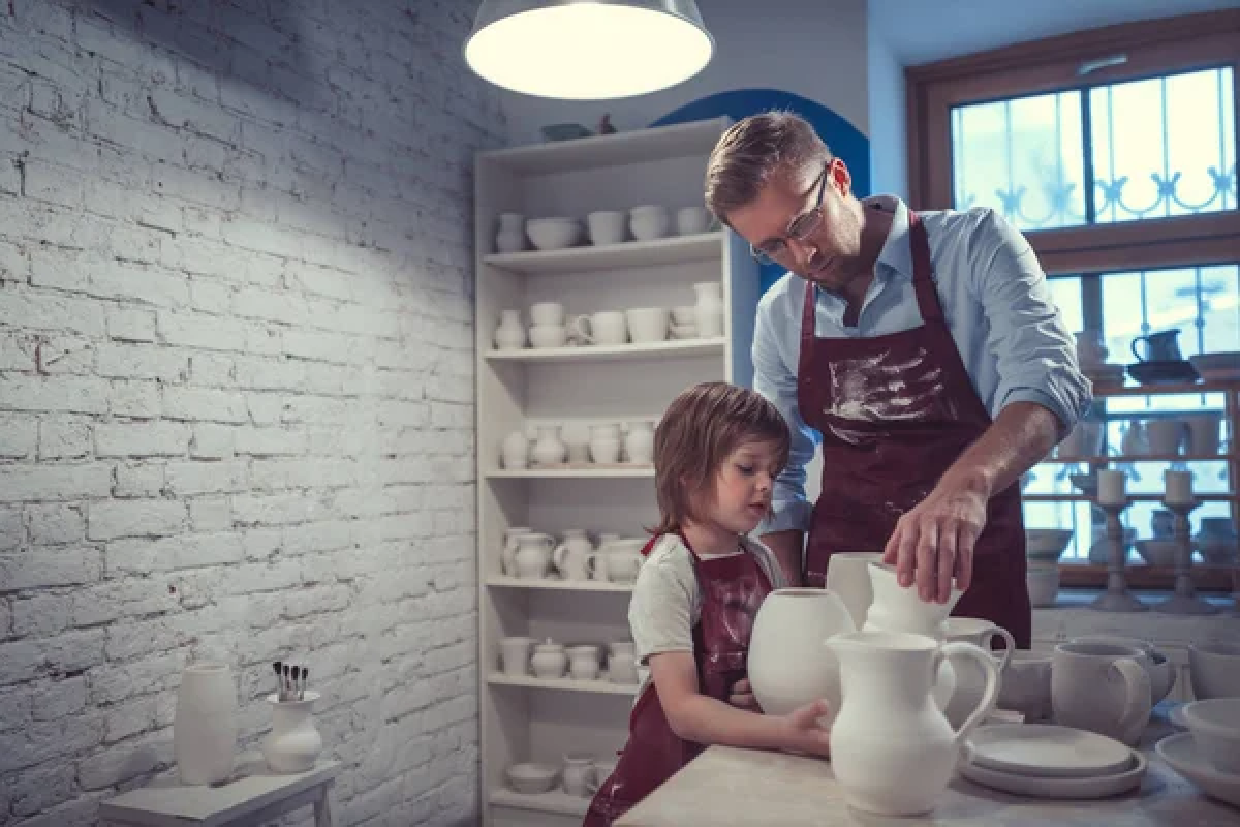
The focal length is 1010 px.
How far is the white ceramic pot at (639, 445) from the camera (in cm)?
345.7
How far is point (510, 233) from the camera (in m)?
3.71
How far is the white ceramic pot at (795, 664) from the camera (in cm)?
109.2
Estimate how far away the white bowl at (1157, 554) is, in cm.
329.5
